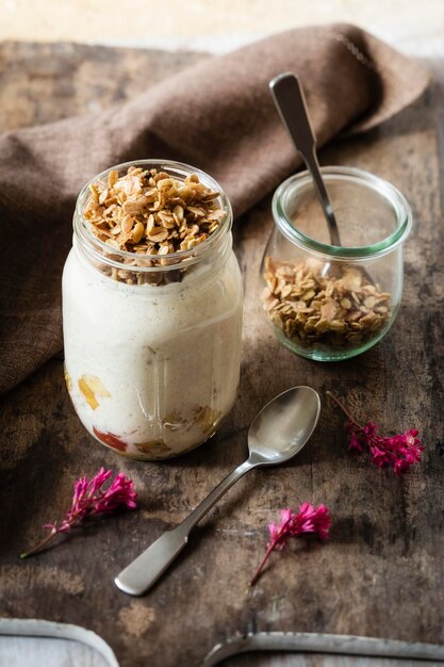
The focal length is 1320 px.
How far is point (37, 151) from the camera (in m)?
0.746
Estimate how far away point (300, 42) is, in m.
0.800
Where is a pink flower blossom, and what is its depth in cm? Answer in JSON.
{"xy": [92, 503], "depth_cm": 60.3}
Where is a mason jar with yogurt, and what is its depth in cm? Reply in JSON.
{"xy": [152, 309], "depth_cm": 56.5}
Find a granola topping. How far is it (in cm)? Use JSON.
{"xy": [152, 212], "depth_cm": 56.6}
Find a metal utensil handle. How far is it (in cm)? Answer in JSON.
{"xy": [301, 137], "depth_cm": 68.0}
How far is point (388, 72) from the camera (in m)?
0.814
